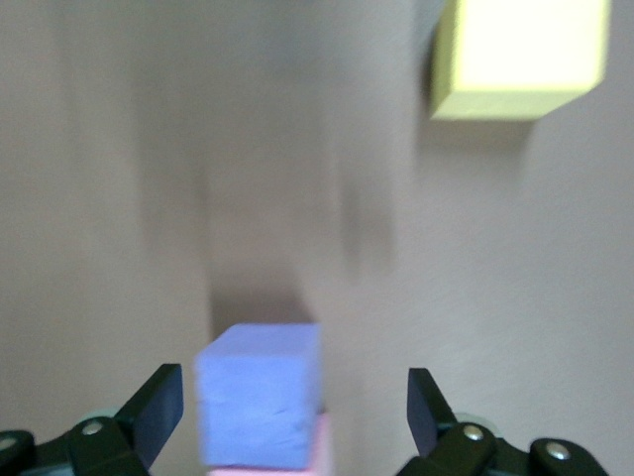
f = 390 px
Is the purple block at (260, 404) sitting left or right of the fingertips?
left
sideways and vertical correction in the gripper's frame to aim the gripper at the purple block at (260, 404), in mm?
left: 20, then down: 20
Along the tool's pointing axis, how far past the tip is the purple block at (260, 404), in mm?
24
